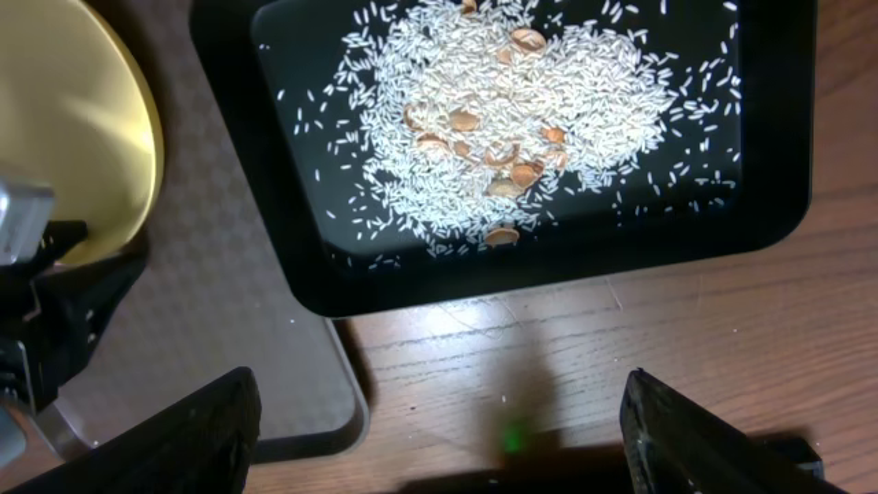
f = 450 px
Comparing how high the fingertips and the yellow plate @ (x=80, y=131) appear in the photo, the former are lower.
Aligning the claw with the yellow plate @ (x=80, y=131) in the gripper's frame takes 231 mm to the left and 20 mm up.
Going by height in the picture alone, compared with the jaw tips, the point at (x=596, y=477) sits lower.
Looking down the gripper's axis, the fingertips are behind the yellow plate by 216 mm.
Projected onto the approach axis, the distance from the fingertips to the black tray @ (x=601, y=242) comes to 167 mm.
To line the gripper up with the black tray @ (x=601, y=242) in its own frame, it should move 97 mm to the right and 36 mm down.
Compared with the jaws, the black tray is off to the right.
